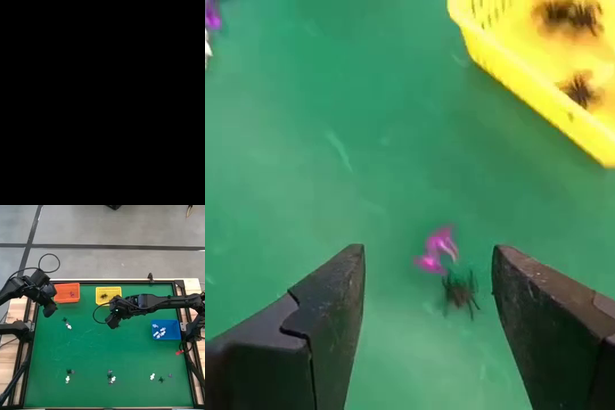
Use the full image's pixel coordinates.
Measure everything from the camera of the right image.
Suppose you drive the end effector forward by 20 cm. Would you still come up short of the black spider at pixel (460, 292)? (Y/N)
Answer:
N.
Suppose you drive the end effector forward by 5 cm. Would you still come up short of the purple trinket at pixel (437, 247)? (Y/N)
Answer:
Y.
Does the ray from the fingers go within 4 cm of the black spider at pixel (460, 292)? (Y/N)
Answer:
N.
